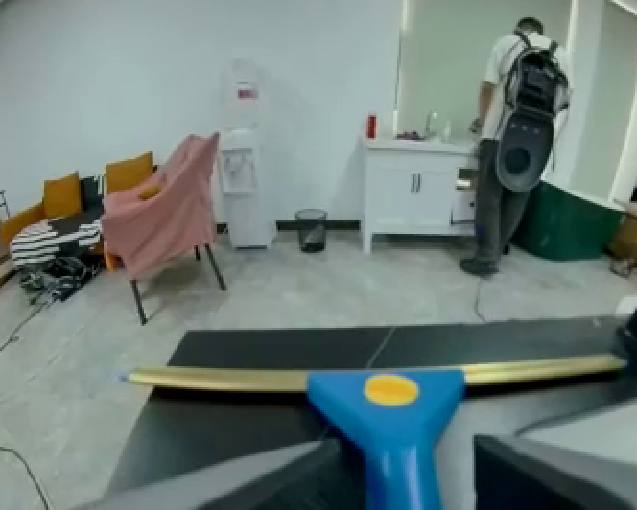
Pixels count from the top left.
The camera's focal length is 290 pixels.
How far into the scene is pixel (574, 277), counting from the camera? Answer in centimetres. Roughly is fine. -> The camera is 159 centimetres from pixel (574, 277).
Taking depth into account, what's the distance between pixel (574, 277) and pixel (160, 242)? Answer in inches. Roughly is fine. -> Close to 106 inches.
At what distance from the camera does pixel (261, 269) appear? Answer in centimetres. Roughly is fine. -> The camera is 197 centimetres from pixel (261, 269).
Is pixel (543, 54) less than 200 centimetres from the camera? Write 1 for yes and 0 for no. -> 1
